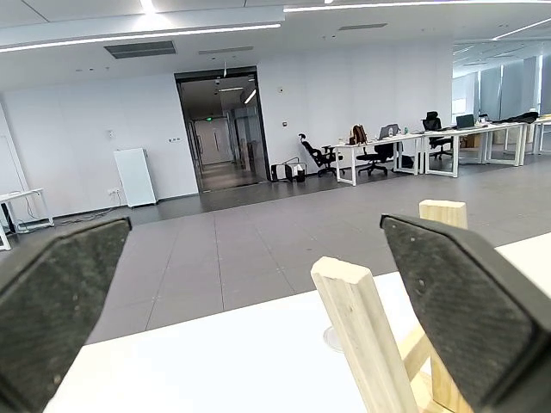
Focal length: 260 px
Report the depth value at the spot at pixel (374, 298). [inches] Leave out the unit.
5.1
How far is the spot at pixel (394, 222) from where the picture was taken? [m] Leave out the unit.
0.086
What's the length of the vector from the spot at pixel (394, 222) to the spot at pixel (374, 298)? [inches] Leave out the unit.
2.4
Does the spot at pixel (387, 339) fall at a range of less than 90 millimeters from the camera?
No
